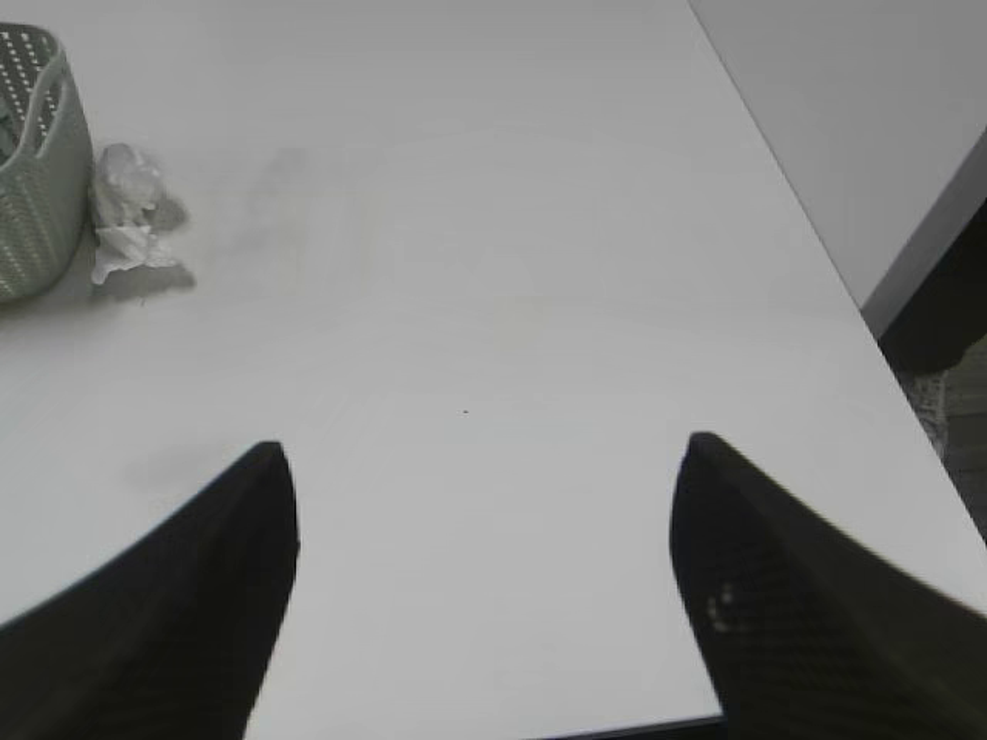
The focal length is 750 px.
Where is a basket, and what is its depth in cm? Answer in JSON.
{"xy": [28, 185], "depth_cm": 36.7}
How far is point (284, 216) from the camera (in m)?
0.482
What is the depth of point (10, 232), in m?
0.373
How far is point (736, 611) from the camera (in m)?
0.100
